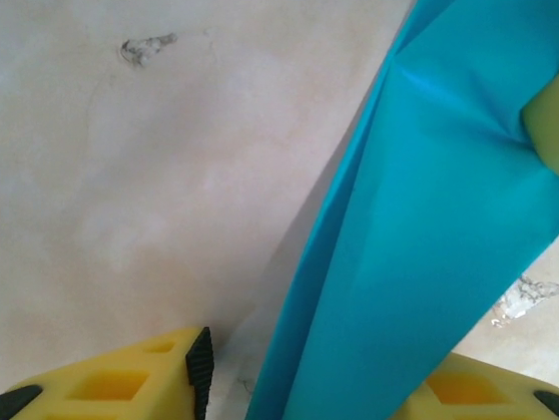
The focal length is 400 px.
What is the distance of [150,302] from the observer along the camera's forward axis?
9.4 cm

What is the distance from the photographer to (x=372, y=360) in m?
0.076

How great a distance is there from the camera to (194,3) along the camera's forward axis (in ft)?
0.257

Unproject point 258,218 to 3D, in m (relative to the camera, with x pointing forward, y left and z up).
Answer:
(0.088, 0.005, -0.002)

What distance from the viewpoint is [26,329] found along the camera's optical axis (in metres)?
0.098

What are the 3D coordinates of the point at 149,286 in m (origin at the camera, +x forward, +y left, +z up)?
(0.093, 0.031, -0.018)

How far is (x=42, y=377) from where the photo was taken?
0.221 ft

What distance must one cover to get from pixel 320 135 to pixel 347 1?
0.027m

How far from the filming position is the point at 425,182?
7.6cm

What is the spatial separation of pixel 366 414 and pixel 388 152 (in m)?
0.051

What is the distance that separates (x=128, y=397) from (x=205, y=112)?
0.189 ft

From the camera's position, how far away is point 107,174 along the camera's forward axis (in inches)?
3.45

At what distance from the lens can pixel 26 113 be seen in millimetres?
86

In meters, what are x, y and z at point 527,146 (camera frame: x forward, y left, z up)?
(0.076, -0.048, 0.012)

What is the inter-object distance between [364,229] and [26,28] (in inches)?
3.19

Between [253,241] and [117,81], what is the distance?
0.045m

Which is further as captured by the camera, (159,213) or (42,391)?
(159,213)

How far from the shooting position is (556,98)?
61 millimetres

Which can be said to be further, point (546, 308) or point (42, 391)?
point (546, 308)

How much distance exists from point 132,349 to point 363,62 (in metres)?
0.074

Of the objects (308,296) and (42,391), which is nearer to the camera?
(42,391)
